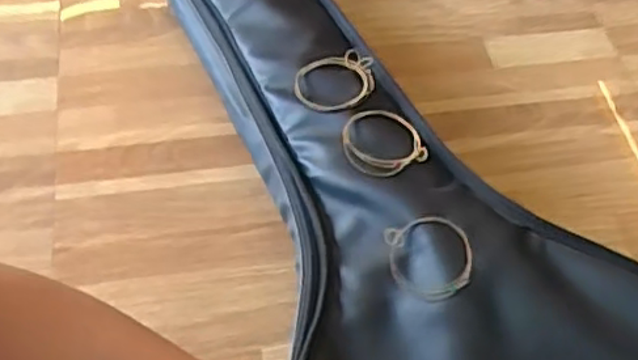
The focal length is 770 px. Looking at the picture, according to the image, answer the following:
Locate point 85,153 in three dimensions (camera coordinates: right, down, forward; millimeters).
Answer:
(-221, -25, 733)

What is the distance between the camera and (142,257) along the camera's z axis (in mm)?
671

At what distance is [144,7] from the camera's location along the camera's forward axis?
2.807 ft

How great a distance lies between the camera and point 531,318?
1.699 ft

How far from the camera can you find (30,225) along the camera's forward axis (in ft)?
2.241

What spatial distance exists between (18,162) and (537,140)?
50.2 centimetres

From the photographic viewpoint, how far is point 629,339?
1.669 feet

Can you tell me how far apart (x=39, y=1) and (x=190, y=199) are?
313 millimetres

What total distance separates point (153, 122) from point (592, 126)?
17.46 inches

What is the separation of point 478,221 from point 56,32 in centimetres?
52.1

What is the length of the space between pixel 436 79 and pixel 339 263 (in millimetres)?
325

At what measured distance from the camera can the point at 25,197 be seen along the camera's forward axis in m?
0.695

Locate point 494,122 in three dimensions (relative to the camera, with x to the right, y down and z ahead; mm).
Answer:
(179, -59, 780)

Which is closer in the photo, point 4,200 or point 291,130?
point 291,130

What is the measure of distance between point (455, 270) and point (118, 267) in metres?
0.297

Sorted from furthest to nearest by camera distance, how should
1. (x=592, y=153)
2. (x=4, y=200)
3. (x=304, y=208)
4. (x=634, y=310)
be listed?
(x=592, y=153)
(x=4, y=200)
(x=304, y=208)
(x=634, y=310)

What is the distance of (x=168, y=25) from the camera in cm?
84.2

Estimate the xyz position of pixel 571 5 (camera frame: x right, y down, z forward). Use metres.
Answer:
(0.295, -0.203, 0.886)

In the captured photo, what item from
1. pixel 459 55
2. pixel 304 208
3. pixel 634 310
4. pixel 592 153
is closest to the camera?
pixel 634 310

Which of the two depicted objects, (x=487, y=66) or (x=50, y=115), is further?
(x=487, y=66)

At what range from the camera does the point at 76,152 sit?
732mm

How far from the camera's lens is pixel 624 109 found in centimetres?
79.9

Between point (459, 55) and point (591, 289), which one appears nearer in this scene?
point (591, 289)
